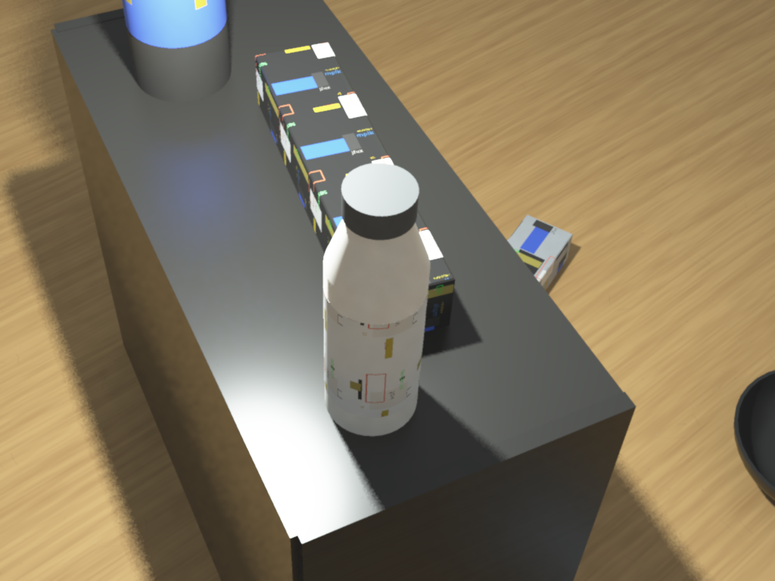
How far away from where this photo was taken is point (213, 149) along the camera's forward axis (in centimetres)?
63.4

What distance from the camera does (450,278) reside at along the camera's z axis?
1.718ft

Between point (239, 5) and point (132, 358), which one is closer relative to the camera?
point (239, 5)

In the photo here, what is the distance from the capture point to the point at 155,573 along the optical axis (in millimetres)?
809

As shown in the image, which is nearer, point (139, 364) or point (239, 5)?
point (239, 5)

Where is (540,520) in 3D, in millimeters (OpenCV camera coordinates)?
(80, 120, 567)

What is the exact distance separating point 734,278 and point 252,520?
2.090 feet

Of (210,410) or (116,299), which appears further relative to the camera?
(116,299)

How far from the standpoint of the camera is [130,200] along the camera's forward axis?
60.5cm

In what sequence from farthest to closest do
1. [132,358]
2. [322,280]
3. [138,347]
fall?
[132,358], [138,347], [322,280]

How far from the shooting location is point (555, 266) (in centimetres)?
100.6

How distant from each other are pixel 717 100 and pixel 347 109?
2.404 feet

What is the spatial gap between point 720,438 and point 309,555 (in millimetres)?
535

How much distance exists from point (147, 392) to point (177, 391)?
20.3cm

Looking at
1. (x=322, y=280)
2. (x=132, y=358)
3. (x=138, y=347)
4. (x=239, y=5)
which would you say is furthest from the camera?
(x=132, y=358)

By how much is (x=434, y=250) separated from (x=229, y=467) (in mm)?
160

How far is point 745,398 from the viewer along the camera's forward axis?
887 millimetres

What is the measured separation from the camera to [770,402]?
91.2cm

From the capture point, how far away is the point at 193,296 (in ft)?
1.830

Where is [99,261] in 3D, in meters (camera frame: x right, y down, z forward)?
(-0.271, -0.027, 1.017)

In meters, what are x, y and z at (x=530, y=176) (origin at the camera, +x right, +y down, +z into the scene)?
(0.149, -0.118, 1.119)

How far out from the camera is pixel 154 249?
0.579 metres

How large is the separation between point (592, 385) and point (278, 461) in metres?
0.158
